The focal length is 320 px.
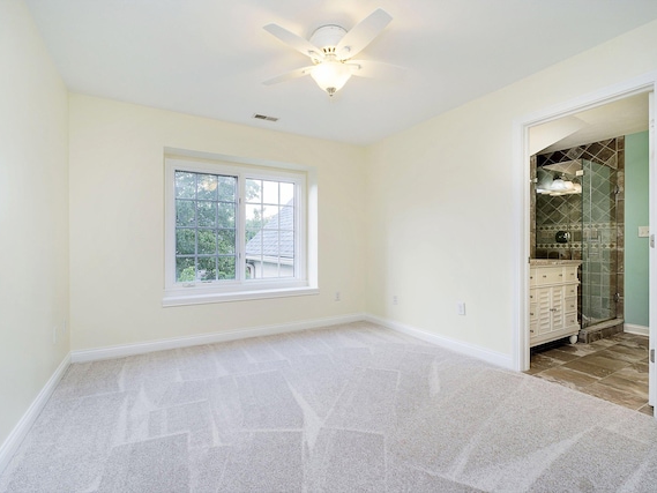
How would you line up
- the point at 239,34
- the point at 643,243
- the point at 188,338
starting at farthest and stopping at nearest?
the point at 643,243 > the point at 188,338 > the point at 239,34

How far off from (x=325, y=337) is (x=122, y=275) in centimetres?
221

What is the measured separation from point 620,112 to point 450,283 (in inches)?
94.8

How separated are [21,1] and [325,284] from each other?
3593mm

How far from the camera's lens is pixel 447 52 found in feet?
7.70

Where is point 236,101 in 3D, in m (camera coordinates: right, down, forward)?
(-0.89, -1.40, 3.09)

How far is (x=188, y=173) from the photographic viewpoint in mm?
3730

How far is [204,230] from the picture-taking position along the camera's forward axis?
12.4ft

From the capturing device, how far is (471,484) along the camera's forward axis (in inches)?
57.8

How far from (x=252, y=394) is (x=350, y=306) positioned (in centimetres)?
239

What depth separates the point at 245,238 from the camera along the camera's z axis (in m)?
4.04

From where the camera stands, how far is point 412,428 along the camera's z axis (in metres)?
1.91

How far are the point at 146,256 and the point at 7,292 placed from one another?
1643 millimetres

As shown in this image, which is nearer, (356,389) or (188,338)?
(356,389)

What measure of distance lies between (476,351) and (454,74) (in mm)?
2479

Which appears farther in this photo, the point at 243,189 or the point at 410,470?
the point at 243,189

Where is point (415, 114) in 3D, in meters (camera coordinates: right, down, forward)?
(0.92, -1.41, 3.50)

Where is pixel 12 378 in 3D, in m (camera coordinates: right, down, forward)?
(-1.65, 0.69, 1.65)

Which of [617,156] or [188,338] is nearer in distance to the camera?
[188,338]

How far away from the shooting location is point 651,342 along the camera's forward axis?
211cm

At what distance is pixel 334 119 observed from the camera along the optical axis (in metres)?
3.59

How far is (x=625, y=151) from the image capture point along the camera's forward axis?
415 cm

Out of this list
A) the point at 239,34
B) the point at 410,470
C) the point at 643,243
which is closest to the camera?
the point at 410,470
